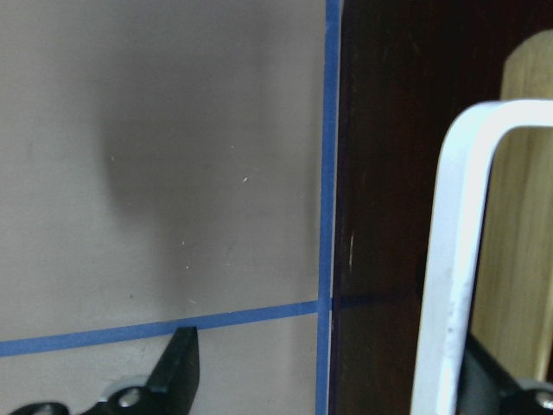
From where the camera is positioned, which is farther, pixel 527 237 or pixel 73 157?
pixel 73 157

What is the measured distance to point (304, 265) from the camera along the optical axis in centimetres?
28.6

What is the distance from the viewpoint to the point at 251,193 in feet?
0.868

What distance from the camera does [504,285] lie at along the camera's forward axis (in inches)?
5.79

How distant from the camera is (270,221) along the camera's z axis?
0.273 m

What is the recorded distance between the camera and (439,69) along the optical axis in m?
0.193

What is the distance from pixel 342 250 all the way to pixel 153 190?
134 millimetres

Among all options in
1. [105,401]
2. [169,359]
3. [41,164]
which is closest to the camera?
[105,401]

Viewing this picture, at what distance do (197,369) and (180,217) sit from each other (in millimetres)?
122

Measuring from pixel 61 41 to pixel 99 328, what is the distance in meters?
0.169

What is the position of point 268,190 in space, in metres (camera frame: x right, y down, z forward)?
(-0.007, -0.012, 0.268)

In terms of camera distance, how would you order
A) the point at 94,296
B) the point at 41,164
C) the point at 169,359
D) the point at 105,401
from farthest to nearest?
the point at 94,296 > the point at 41,164 > the point at 169,359 > the point at 105,401

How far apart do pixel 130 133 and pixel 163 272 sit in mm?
88

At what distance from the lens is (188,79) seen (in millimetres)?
240

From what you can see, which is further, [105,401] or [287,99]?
[287,99]

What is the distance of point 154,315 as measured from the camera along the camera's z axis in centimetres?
25.9

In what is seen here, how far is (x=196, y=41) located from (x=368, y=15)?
10.3 centimetres

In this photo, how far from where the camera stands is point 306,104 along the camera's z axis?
266mm

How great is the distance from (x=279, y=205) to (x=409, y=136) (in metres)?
0.097

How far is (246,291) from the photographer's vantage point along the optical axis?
276mm

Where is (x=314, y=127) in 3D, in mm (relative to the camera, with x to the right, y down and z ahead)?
(24, -55, 271)

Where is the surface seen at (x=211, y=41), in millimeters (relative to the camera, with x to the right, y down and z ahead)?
(-40, -100, 240)

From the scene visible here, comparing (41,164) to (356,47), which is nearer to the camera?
(41,164)
